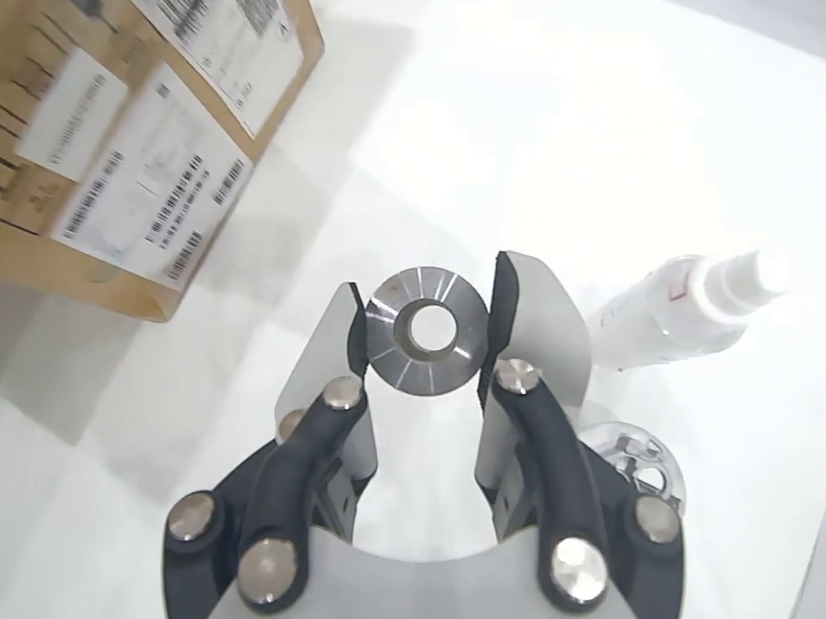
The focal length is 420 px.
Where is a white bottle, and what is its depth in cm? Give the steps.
Location: (680, 312)
Edges: (678, 256), (696, 356)
Size in pixels = √((696 - 678)² + (356 - 256)²) = 102 px
Real size ≈ 3.8 cm
Depth = focal length · real size / size in pixels = 420 · 3.8 / 102 = 15.6 cm
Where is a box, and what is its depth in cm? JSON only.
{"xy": [76, 28], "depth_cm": 15.7}
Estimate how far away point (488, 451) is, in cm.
9.1
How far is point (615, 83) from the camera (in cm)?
28.7
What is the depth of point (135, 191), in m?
0.214
